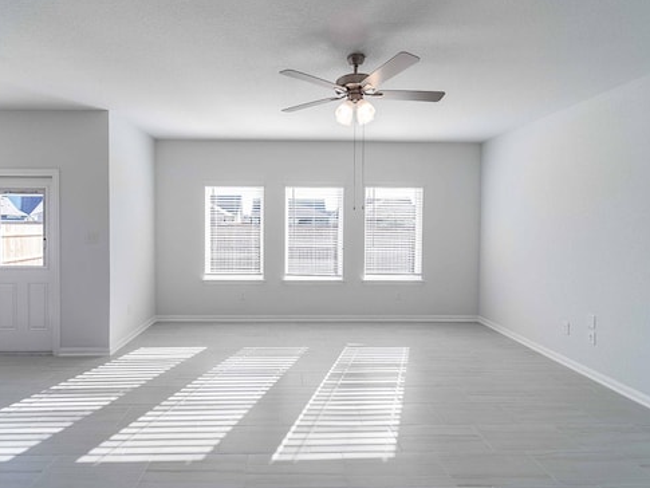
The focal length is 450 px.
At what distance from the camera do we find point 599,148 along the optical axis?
424 centimetres

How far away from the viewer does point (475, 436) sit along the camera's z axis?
9.97 feet

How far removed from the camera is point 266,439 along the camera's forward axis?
2.89m

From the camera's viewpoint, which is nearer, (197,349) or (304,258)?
(197,349)

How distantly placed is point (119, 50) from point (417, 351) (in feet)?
13.2

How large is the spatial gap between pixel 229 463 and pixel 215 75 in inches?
108

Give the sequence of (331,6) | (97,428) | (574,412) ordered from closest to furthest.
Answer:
(331,6) < (97,428) < (574,412)

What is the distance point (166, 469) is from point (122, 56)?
2701 millimetres

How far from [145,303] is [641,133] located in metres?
5.52

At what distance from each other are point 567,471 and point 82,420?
10.1 feet

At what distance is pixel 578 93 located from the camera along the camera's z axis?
4.14 m

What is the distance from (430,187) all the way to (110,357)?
469cm

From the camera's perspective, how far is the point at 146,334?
543 cm

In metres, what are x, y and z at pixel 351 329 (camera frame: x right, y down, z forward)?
(0.34, 1.13, 6.04)

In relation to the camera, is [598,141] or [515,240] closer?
[598,141]

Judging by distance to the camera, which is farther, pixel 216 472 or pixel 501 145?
pixel 501 145

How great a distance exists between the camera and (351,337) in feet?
18.4

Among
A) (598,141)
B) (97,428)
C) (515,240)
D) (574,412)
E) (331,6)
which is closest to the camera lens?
(331,6)

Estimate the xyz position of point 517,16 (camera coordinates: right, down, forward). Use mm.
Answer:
(1071, -1271, 2595)

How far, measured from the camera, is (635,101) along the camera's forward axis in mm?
3794

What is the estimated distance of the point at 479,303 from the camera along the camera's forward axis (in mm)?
6653

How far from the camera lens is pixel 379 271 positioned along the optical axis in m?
6.59

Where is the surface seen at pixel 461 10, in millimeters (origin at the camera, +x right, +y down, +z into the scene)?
(739, -1277, 2507)
